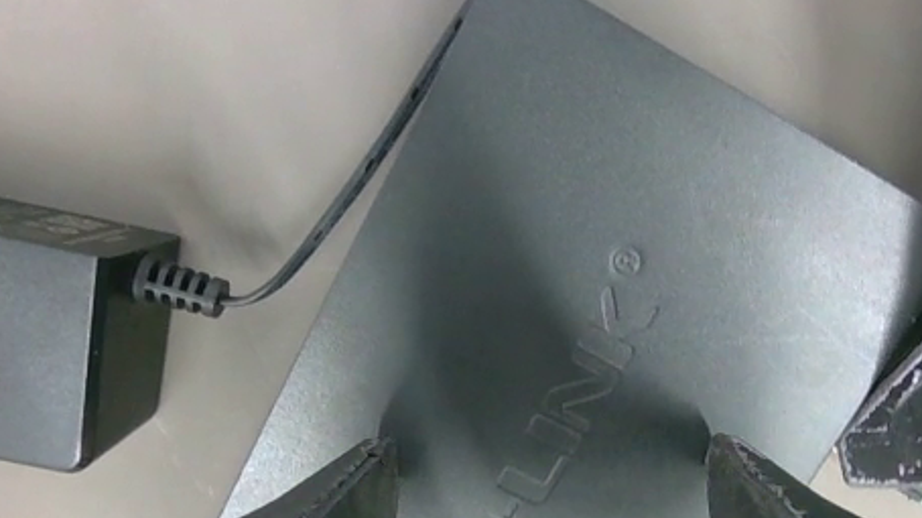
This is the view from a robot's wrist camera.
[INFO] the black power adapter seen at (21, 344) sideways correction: left: 9.4 centimetres
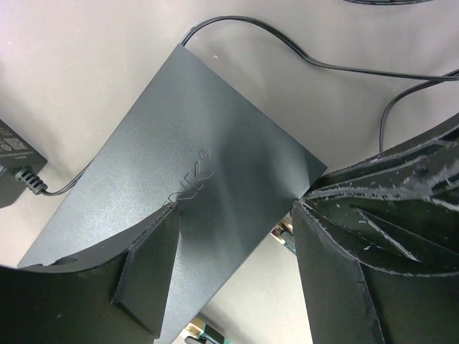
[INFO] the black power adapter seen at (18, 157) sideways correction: left: 12.6 centimetres
